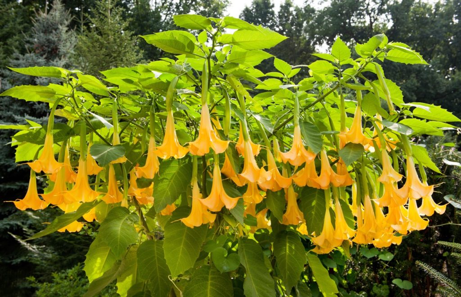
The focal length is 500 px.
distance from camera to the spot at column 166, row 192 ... 144 cm
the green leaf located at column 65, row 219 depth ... 155 cm
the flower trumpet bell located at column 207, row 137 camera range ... 130 cm
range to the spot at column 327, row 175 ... 146 cm
